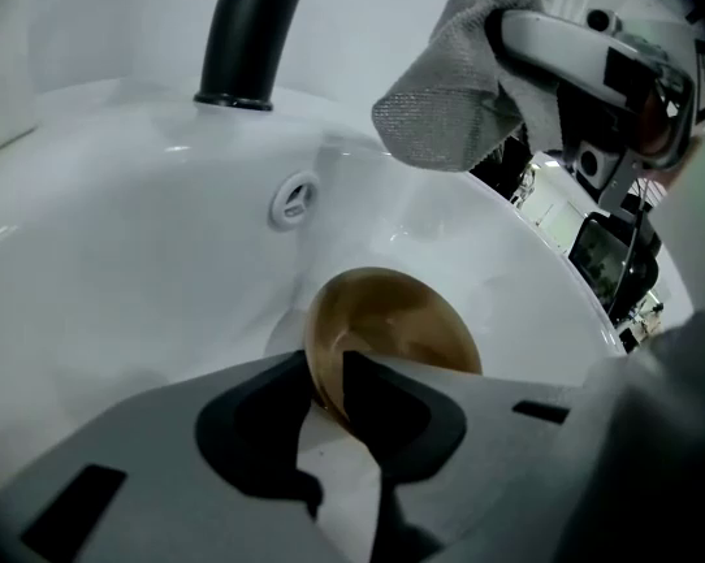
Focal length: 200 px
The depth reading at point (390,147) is 3 inches.
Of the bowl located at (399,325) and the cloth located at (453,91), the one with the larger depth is the bowl.
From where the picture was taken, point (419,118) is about 3 inches away.
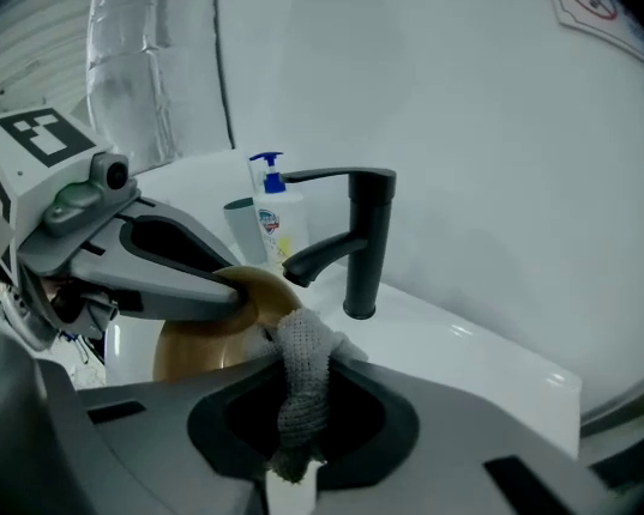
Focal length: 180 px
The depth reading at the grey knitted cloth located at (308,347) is 3 inches.
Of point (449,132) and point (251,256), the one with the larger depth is point (251,256).
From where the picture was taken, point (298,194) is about 10 inches away.
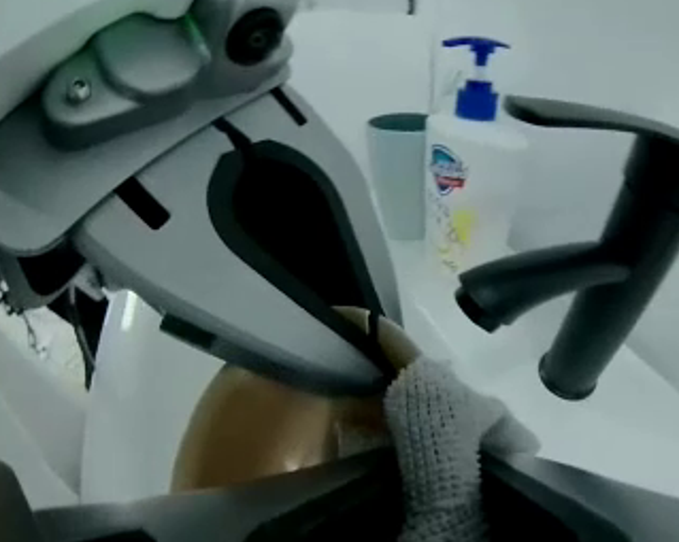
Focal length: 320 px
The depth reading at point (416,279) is 12 inches.
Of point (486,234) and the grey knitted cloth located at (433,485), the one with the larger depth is point (486,234).
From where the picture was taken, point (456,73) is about 14 inches away.
